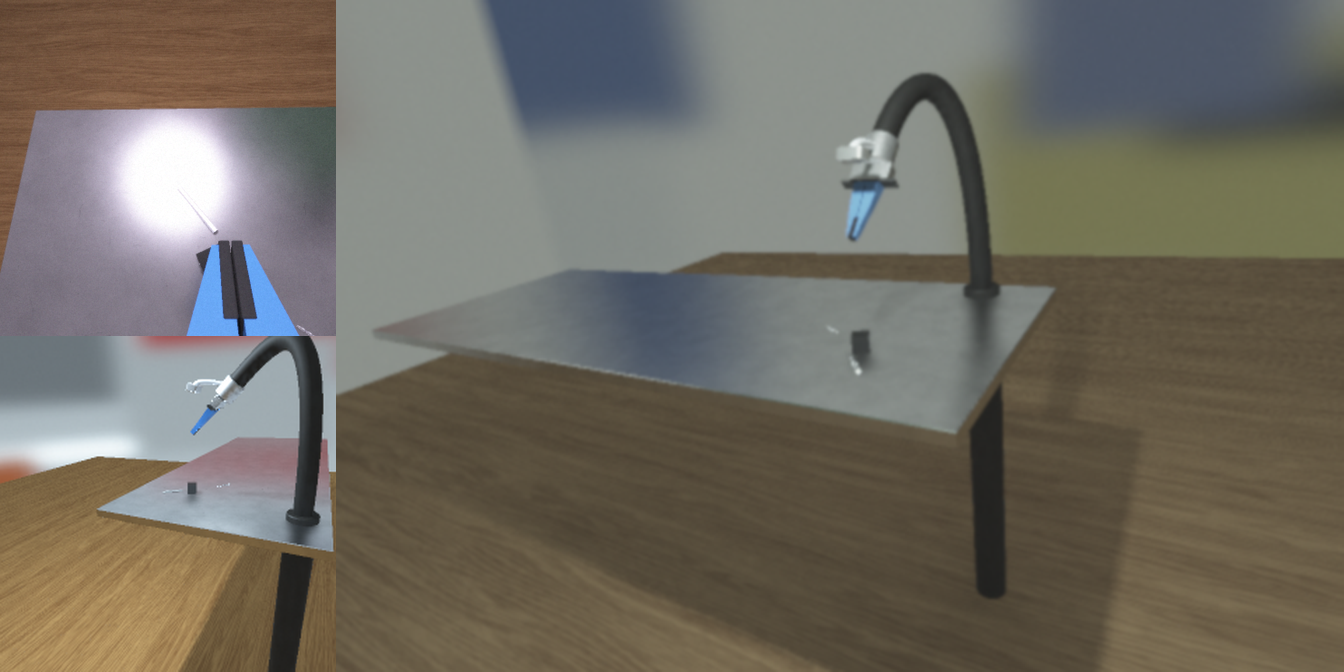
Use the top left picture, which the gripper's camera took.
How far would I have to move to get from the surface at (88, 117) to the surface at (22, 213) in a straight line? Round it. 17 centimeters.
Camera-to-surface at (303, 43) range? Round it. 162 centimeters.
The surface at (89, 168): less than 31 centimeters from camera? No.
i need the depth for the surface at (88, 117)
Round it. 45 centimeters.
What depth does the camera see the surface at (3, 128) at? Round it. 163 centimeters.
